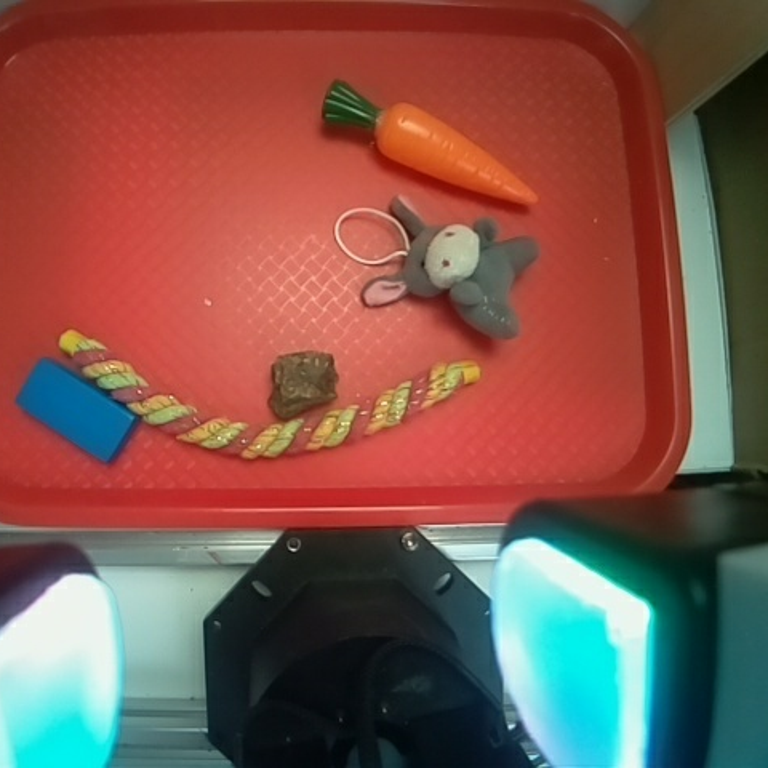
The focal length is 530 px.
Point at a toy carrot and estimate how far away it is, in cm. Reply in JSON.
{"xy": [439, 146], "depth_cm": 27.4}
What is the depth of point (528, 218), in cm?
29.8
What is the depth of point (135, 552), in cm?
28.1
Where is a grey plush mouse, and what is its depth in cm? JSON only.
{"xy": [464, 269], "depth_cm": 25.8}
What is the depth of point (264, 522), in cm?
27.3
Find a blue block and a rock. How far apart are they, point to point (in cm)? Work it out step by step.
Blue block: pixel (77, 412), depth ~ 27.3 cm
Rock: pixel (303, 386), depth ~ 26.6 cm
Difference across the image ~ 11.9 cm
Depth difference = 27.3 - 26.6 = 0.7 cm
Straight-line distance = sqrt(difference across the image**2 + depth difference**2) = sqrt(11.9**2 + 0.7**2) = 11.9 cm
